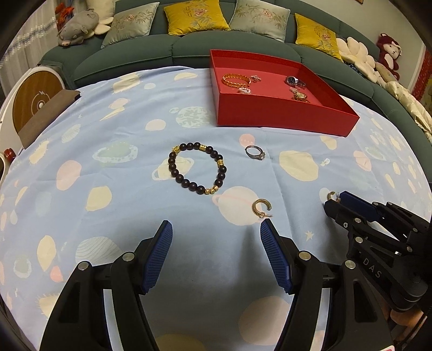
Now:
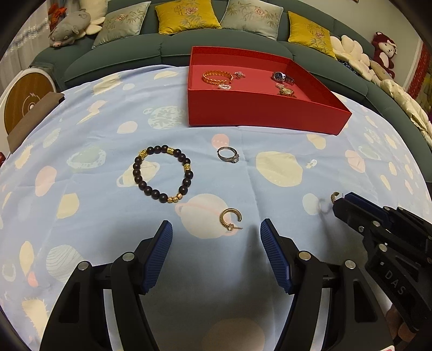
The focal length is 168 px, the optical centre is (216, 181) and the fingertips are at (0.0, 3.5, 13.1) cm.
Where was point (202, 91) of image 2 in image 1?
[229, 94]
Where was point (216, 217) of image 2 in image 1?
[249, 206]
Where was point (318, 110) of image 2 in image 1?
[328, 113]
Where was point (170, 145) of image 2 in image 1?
[202, 142]
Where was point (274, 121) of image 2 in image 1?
[291, 123]
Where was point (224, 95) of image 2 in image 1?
[248, 98]
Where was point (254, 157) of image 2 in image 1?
[277, 155]
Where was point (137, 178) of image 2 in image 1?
[174, 171]
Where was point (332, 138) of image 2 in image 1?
[342, 140]
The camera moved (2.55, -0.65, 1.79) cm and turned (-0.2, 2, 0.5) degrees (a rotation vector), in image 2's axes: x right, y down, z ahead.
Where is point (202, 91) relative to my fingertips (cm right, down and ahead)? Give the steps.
Match in image 1: (229, 94)
Lens distortion: too large to triangulate
Estimated depth ≈ 15.1 cm
Right of the camera ≈ -1.4 cm
Down from the camera ≈ -9.1 cm
Offset = (right, down, depth) − fingertips = (-1.4, -9.1, 15.1) − (0.0, 3.5, 13.1) = (-1.4, -12.6, 2.0) cm
Between the fingers? no
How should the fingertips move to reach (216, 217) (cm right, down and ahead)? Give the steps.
Match in image 1: (249, 206)
Lens distortion: small
With the camera's turn undone = (249, 206) rotated by (0.2, -2, -0.5) degrees = (243, 205)
Parallax in x = 243 − 216 = 27 px
Pixels from centre = 243 − 216 = 27 px
Depth = (focal length × move right − pixels from centre × move ahead) / parallax = (168 × 2.55 − 27 × 1.79) / 27 = (428.4 − 48.33) / 27 = 380.07 / 27 = 14.1 cm
Right of the camera = (x − centre x) × depth / focal length = (216 − 216) × 14.1 / 168 = 0.0 cm
Down from the camera = (y − centre y) × depth / focal length = (217 − 181) × 14.1 / 168 = 3.0 cm
Offset = (right, down, depth) − fingertips = (0.0, 3.0, 14.1) − (0.0, 3.5, 13.1) = (0.0, -0.5, 1.0) cm
Between the fingers? maybe
